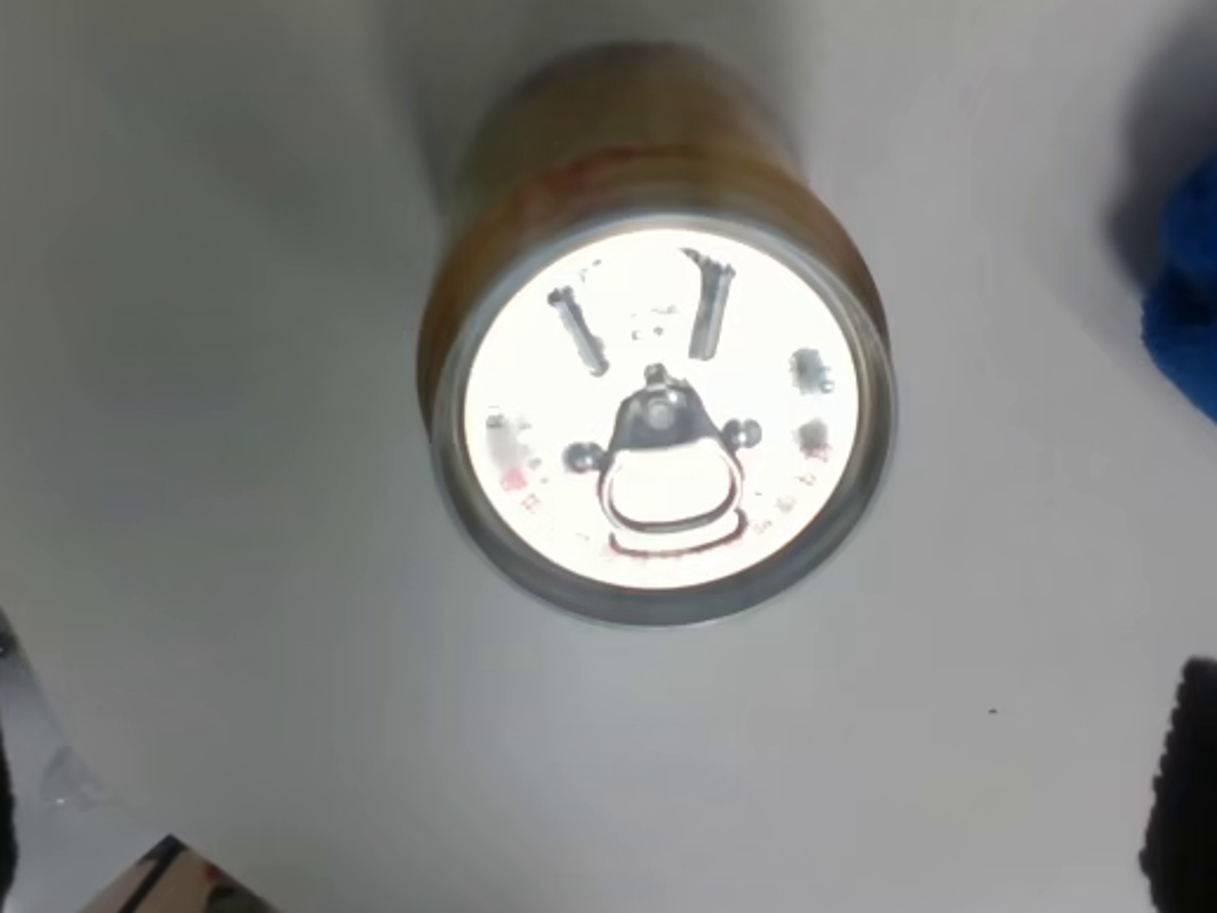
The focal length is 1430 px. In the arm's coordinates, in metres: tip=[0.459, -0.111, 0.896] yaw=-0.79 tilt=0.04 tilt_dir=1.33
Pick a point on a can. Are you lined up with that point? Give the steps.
Can: pixel (654, 428)
Where the gripper would land: (574, 450)
Gap right in the picture ≈ 0.011 m
Gap up in the picture ≈ 0.004 m
Picture right, in the arm's axes = (cos(yaw), sin(yaw)) = (cos(-0.79), sin(-0.79)) = (0.704, -0.710)
Picture up, in the arm's axes = (-sin(yaw), cos(yaw)) = (0.710, 0.704)
Move = gap right × picture right + gap up × picture up = 0.011 × (0.704, -0.710) + 0.004 × (0.710, 0.704) = (0.011, -0.005) m
Goal = tip + move = (0.459, -0.111) + (0.011, -0.005) = (0.470, -0.116) m
Distance to move = √(0.011² + (-0.005)²) = 0.012 m
Lined up (within 0.02 m)? 0.012 < 0.02, so yes
